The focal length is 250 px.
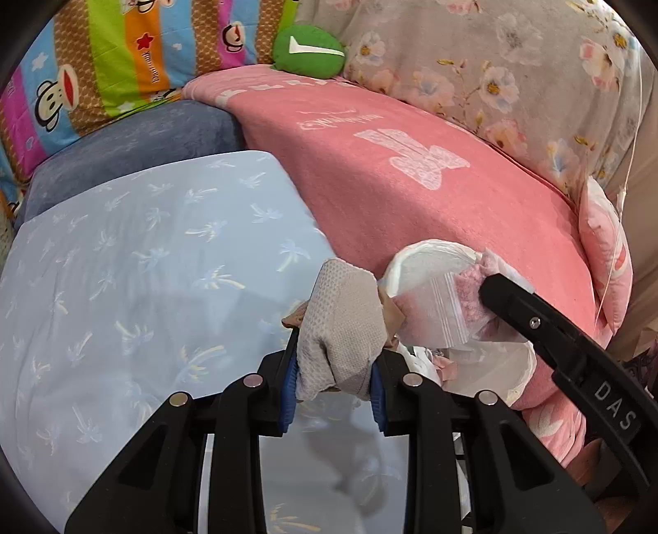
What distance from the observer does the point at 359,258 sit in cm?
50.7

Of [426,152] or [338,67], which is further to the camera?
[338,67]

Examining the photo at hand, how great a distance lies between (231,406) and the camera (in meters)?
0.06

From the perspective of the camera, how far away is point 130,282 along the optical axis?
227 millimetres

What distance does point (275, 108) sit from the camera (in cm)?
52.2

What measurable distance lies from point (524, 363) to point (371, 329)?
0.30 metres

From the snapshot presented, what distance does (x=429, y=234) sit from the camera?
0.39 metres

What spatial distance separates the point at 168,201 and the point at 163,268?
5.35 inches

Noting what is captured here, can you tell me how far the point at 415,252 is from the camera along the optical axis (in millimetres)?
328

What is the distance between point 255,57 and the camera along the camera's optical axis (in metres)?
0.80

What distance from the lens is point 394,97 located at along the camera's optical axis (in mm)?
907

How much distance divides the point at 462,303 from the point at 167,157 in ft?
2.35

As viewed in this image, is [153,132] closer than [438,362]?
No

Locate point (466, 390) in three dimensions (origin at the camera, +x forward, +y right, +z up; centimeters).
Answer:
(33.7, 21.4, -19.8)

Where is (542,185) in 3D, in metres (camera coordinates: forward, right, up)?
(0.636, 0.736, 0.295)

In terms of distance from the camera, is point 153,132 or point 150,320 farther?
point 153,132

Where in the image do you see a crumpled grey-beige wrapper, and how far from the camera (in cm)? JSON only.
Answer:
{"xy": [341, 325], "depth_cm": 9.6}

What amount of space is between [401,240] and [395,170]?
12.4 centimetres

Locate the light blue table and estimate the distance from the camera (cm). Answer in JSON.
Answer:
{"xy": [144, 267], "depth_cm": 24.4}
